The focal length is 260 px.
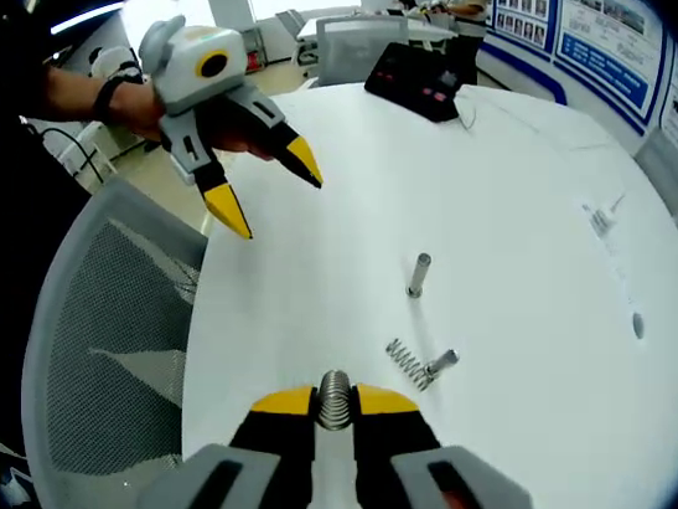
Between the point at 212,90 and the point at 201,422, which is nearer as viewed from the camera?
the point at 212,90

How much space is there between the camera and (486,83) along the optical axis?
229.2 cm

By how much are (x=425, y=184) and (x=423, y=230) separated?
8.1 centimetres

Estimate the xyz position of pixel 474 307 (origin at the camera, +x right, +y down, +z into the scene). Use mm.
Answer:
(134, 51, 229)

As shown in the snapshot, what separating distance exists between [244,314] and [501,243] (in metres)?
0.299

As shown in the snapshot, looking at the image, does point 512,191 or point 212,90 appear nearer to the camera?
point 212,90

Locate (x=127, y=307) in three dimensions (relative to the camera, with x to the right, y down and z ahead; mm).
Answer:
(-241, 57, 220)

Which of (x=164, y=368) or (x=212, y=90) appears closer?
(x=212, y=90)

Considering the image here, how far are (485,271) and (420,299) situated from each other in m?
0.083

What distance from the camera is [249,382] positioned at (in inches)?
8.31

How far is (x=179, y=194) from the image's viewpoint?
1.694 m

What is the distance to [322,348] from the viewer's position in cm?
22.5

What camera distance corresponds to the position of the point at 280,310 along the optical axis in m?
0.250

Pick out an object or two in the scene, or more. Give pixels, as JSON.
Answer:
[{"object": "thin coiled wire spring", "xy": [331, 394]}]

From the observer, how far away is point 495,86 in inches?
88.53

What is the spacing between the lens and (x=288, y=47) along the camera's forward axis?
3197 mm

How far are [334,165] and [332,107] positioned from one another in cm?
21.6

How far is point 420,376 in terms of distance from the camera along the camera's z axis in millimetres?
201
